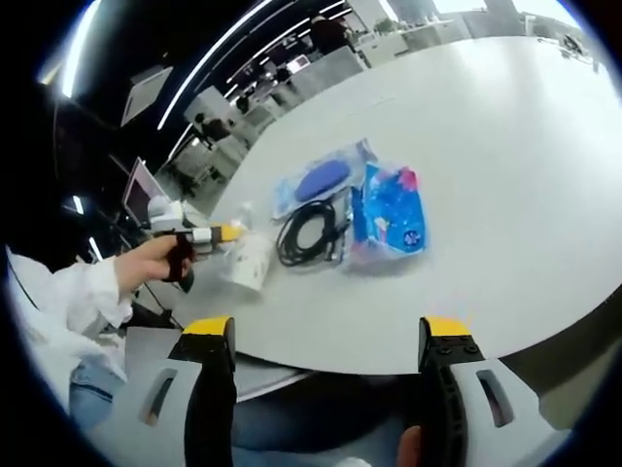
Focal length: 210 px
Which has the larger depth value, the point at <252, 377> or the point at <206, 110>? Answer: The point at <206, 110>
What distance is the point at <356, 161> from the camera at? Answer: Approximately 341mm
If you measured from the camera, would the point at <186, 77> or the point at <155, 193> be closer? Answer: The point at <155, 193>
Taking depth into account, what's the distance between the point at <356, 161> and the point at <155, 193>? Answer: Approximately 712mm
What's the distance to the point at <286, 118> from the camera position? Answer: Approximately 1001mm
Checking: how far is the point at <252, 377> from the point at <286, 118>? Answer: Approximately 1129mm
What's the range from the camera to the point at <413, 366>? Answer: Approximately 136mm
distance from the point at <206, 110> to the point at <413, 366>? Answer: Approximately 5302mm
